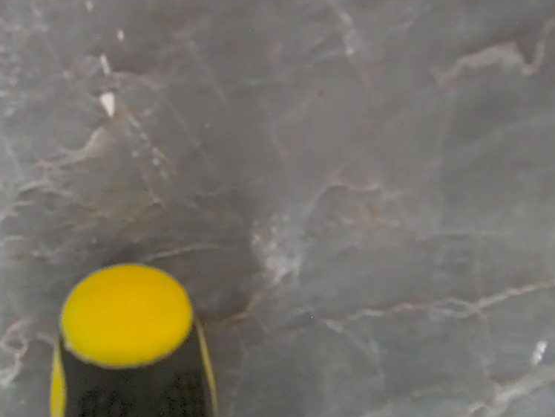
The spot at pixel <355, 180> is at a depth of 3 in.
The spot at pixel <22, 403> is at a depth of 3 in.
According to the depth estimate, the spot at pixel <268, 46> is 3 in from the camera.
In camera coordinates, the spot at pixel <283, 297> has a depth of 4 in.
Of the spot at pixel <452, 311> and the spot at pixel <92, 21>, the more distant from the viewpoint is the spot at pixel <452, 311>.
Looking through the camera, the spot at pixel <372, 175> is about 3 in away.
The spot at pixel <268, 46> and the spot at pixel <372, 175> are 1 in apart.
